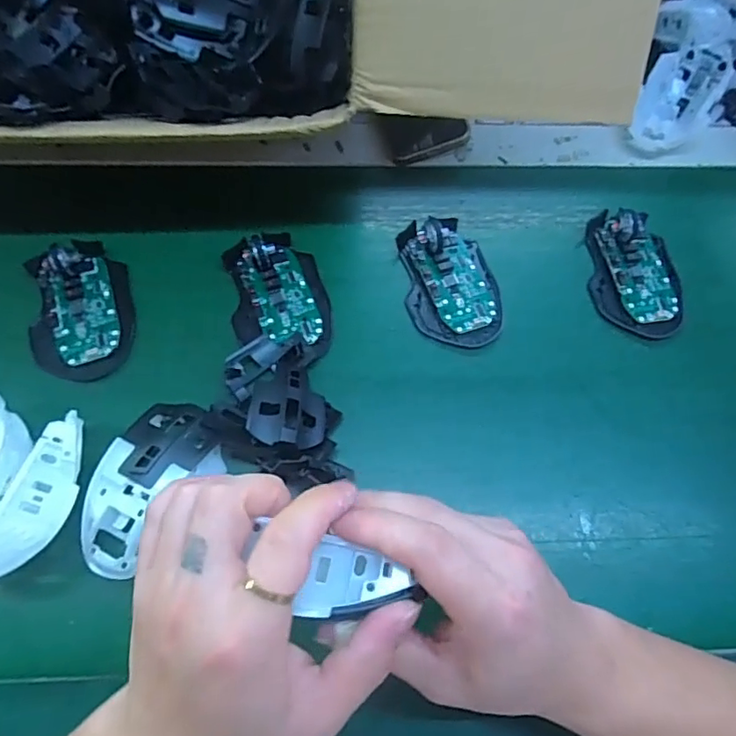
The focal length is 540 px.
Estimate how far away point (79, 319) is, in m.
0.40
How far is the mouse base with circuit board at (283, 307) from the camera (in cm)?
42.0
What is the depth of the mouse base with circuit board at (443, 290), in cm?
43.4
